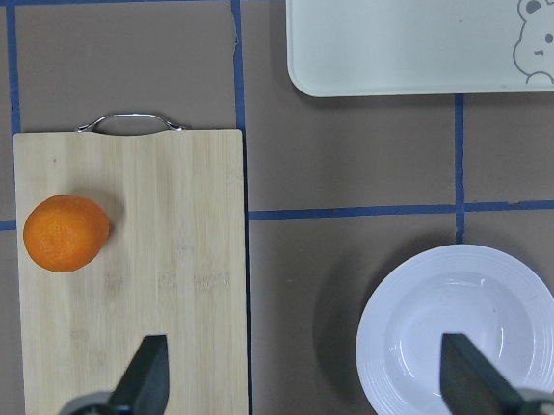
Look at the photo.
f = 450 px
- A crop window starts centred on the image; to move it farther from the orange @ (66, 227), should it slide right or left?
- right
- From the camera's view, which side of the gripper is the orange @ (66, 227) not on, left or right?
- right
